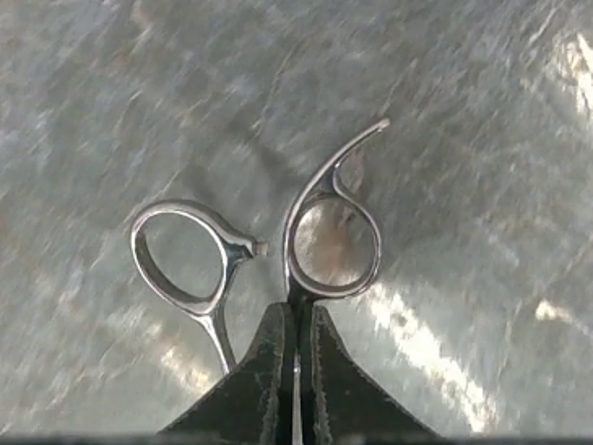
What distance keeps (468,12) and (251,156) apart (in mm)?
62

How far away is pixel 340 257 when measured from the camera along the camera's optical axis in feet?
0.54

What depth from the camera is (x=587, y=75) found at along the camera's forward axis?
0.445 ft

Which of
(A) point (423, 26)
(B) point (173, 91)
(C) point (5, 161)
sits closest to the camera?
(A) point (423, 26)

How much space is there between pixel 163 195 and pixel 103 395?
0.07m

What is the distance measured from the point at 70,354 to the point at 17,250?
3.7 centimetres

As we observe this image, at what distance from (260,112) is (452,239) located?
0.185ft

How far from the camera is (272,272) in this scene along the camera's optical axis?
172 mm

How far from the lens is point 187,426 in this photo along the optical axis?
81 mm

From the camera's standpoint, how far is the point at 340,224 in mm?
162

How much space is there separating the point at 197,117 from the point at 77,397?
0.10m

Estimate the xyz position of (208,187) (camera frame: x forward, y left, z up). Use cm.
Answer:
(16.8, 2.3, 0.9)

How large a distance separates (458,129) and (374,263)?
39mm

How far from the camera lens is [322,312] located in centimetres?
13.8

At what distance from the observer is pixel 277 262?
0.17 meters

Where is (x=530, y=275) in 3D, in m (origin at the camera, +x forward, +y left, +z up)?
(0.154, -0.057, -0.013)

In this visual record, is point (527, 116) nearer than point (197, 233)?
Yes

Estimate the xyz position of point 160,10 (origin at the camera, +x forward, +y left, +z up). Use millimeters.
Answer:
(155, 33, 51)

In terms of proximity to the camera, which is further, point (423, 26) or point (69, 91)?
point (69, 91)

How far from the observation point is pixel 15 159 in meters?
0.18

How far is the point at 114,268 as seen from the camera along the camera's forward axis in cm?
18.5

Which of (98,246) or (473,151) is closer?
(473,151)

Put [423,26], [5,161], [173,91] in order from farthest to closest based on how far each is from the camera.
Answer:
[5,161] > [173,91] > [423,26]
